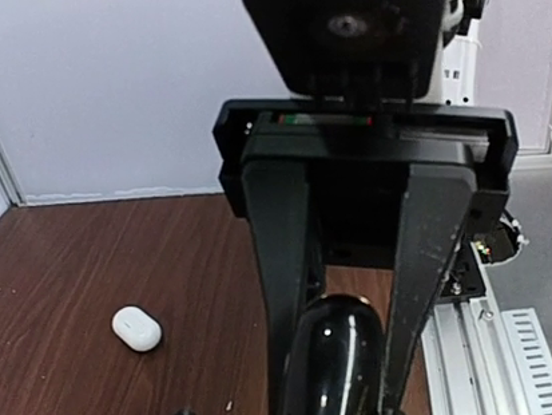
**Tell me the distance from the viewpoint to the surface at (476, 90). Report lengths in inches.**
24.4

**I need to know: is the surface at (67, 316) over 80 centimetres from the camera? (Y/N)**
N

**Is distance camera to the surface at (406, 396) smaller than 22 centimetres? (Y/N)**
N

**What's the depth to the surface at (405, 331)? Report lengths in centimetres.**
11.1

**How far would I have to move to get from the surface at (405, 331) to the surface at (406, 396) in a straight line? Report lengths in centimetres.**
30.8

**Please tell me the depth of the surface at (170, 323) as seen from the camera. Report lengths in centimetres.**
49.1

